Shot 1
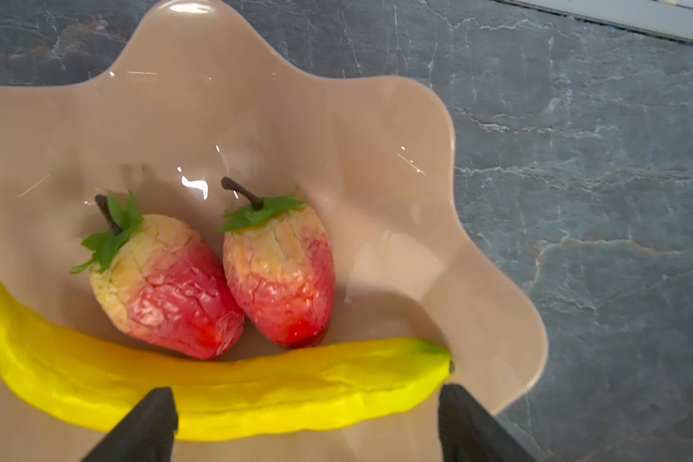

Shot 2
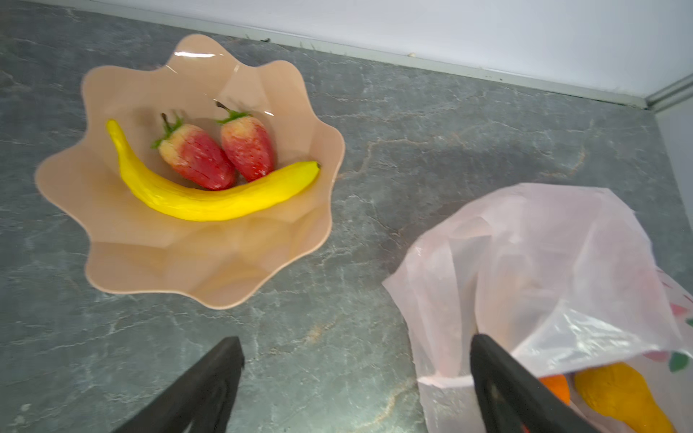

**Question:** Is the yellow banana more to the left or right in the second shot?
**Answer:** left

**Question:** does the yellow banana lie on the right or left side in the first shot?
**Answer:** left

